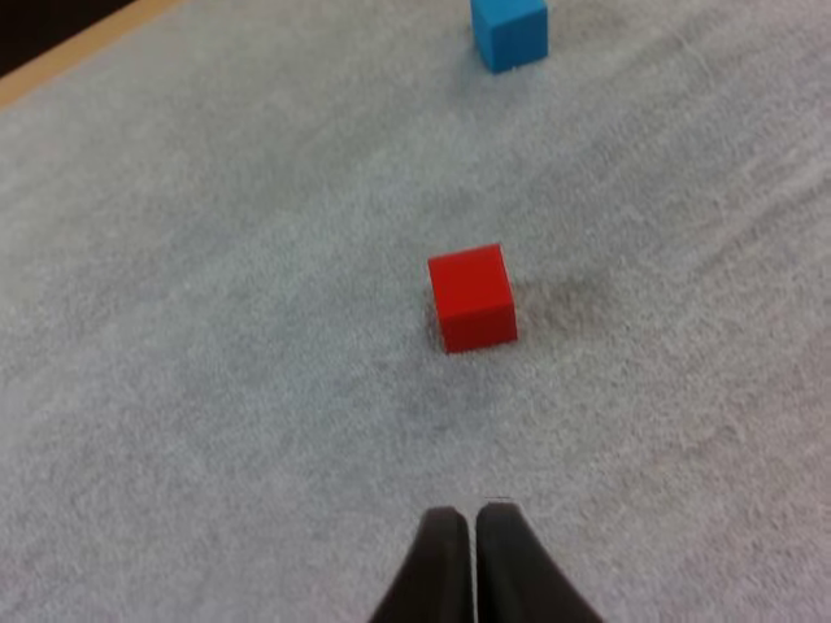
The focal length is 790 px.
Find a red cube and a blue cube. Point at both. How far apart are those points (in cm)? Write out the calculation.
Red cube: at (471, 296), depth ~ 39.1 cm
Blue cube: at (509, 31), depth ~ 49.9 cm
Gap across the image ~ 17.3 cm
Depth gap = 49.9 - 39.1 = 10.8 cm
Straight-line distance = sqrt(gap across the image**2 + depth gap**2) = sqrt(17.3**2 + 10.8**2) = 20.4 cm
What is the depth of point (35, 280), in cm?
48.9
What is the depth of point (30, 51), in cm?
61.7
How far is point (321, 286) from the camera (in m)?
0.456
